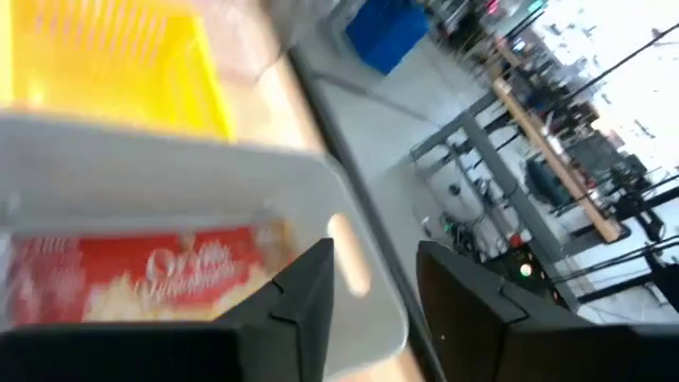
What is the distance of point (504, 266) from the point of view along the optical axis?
1.980 metres

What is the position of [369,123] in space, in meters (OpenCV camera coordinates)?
(0.205, -0.508, 2.486)

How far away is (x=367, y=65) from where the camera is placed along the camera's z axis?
3.185 meters

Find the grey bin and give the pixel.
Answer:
[191,159]

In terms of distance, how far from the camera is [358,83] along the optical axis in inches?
110.34

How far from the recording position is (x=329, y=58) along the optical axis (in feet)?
8.992

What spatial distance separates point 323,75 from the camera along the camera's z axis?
2491 mm

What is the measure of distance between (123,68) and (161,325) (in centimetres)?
32.5

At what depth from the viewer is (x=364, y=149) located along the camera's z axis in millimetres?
2202

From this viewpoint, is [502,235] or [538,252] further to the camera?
[502,235]

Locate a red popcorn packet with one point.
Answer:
(149,278)

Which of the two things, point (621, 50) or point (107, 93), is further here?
point (621, 50)

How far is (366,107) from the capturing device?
261.3cm

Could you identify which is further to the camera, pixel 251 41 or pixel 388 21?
pixel 388 21

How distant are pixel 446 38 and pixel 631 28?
5.876 ft

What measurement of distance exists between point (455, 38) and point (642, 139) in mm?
2187

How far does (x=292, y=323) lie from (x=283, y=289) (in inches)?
0.53

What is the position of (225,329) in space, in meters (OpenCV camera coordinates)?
(-0.012, 0.014, 0.034)

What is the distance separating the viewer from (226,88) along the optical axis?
1.229ft
